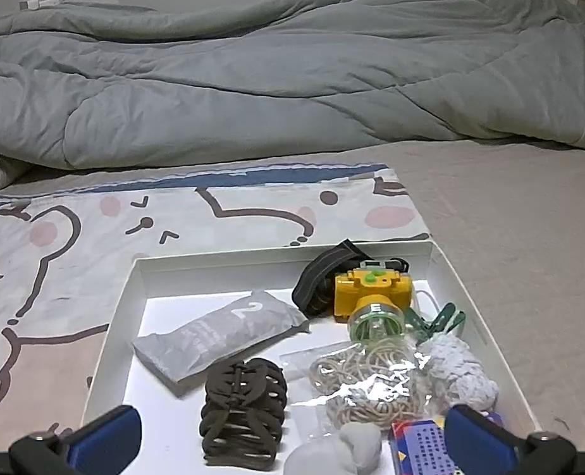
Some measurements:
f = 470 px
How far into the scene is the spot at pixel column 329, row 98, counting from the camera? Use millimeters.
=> Estimated at 829 mm.
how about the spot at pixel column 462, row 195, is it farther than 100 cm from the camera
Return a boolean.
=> false
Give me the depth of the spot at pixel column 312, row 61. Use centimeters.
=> Looks like 84.7 cm.
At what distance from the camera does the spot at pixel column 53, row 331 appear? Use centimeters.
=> Looks like 44.5 cm.
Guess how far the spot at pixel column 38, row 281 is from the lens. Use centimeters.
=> Roughly 52.0 cm from the viewpoint.
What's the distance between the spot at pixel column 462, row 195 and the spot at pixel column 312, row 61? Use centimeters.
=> Around 37.5 cm, point to point.
